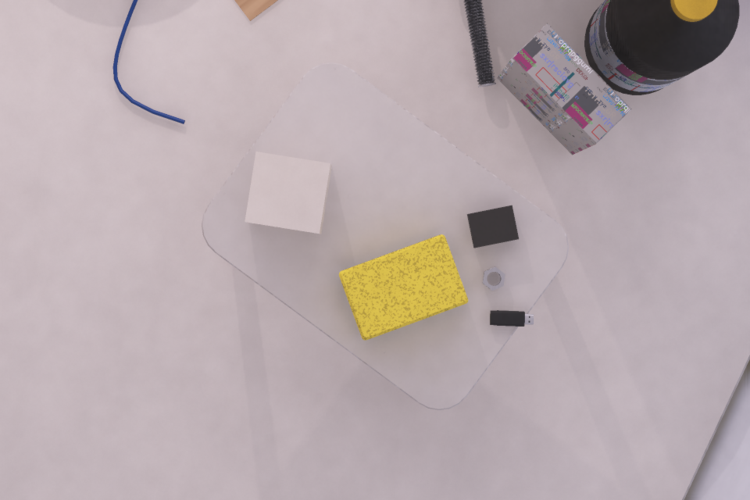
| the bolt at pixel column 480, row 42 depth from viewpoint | 167 centimeters |
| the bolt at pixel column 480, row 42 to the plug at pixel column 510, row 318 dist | 25 centimeters |
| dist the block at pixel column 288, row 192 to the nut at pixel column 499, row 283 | 18 centimeters |
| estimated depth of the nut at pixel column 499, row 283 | 156 centimeters |
